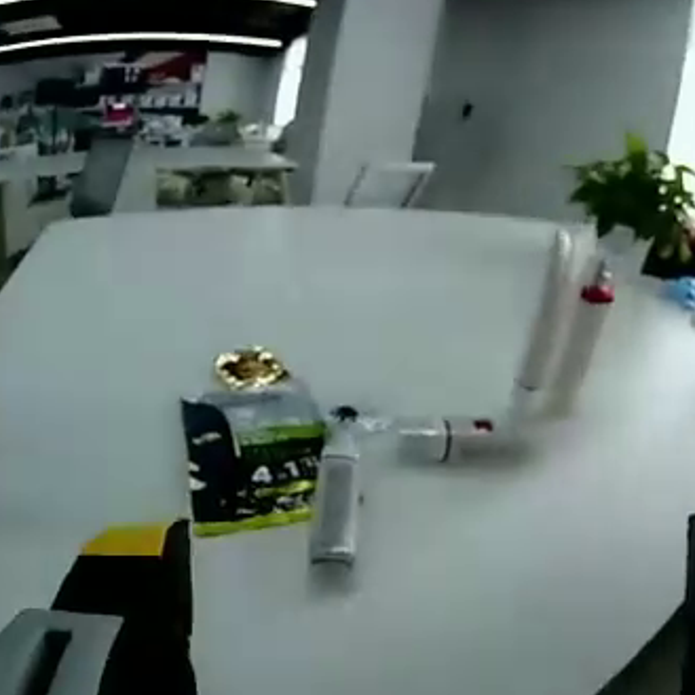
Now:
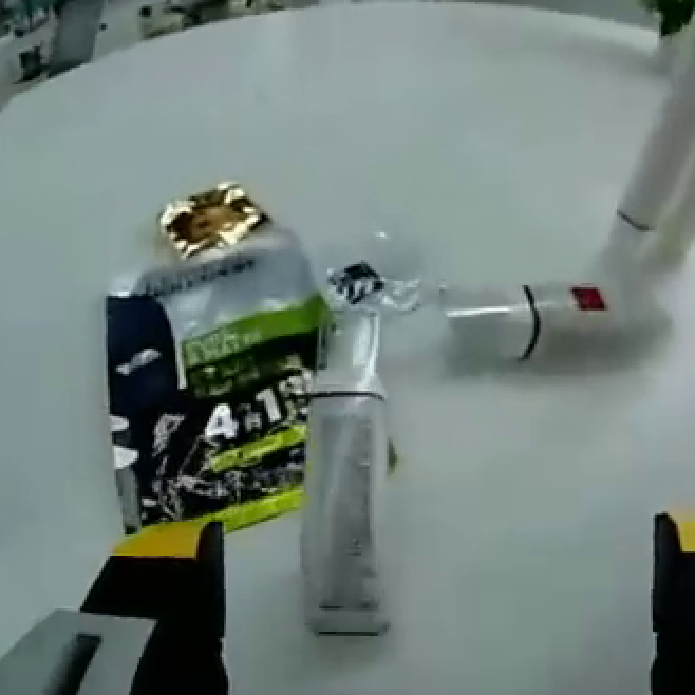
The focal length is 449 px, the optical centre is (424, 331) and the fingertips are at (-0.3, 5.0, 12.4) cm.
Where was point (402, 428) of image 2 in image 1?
[370, 488]
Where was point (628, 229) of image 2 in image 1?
[520, 389]
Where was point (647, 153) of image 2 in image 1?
[530, 337]
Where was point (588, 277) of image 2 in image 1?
[487, 416]
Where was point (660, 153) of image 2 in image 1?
[538, 337]
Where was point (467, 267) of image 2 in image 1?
[416, 407]
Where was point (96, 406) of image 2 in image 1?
[173, 456]
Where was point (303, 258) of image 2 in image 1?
[311, 401]
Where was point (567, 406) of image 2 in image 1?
[470, 490]
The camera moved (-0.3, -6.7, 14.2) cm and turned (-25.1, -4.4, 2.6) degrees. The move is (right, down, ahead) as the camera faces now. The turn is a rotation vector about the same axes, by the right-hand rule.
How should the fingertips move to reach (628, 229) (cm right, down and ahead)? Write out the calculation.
Same point in image 1: (520, 389)
Lens distortion: too large to triangulate
Depth by eye ≈ 24.7 cm
Right of the camera ≈ 12.4 cm
Down from the camera ≈ -6.2 cm
Offset = (right, down, depth) − fingertips = (12.4, -6.2, 24.7) − (-0.3, 5.0, 12.4) = (12.7, -11.2, 12.3) cm
Between the fingers? no
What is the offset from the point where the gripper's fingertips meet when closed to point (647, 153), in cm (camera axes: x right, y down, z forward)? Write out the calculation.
Same point in image 1: (530, 337)
Lens distortion: too large to triangulate
Depth by eye ≈ 21.2 cm
Right of the camera ≈ 12.3 cm
Down from the camera ≈ -9.8 cm
Offset = (right, down, depth) − fingertips = (12.3, -9.8, 21.2) − (-0.3, 5.0, 12.4) = (12.6, -14.8, 8.8) cm
Between the fingers? no
